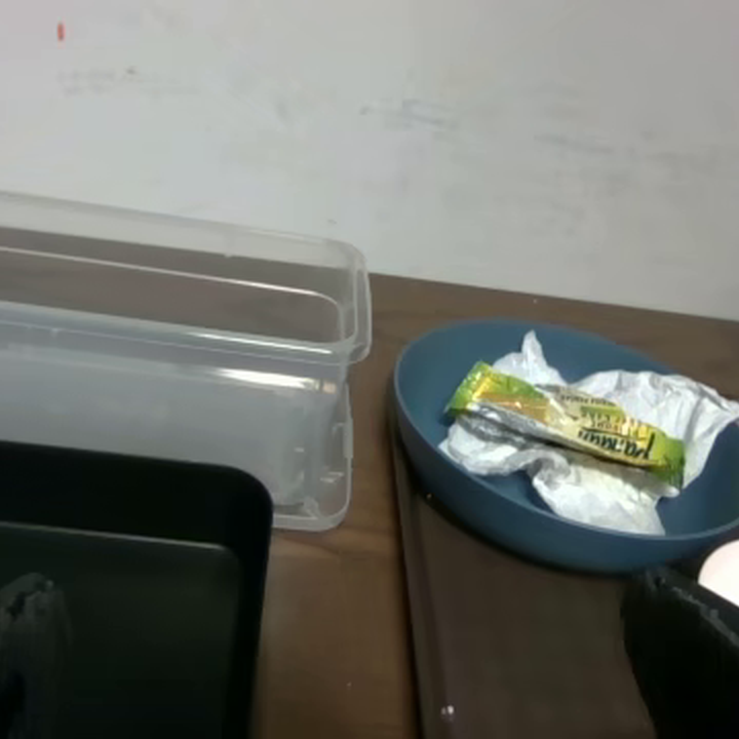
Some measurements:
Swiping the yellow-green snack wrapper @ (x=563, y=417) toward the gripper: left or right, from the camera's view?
left
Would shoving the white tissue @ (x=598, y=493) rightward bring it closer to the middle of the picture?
no
